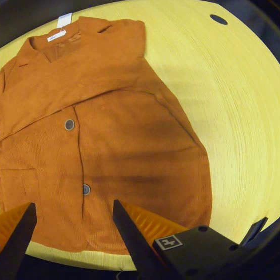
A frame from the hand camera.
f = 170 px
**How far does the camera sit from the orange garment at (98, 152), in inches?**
Roughly 10.4 in.

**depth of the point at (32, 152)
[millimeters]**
271 mm, roughly.

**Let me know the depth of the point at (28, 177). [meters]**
That's 0.270 m.

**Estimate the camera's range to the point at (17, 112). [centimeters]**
27.6 cm, roughly.

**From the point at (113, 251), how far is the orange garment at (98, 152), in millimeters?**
Estimated: 230 mm.

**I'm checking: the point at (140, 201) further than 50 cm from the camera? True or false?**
false

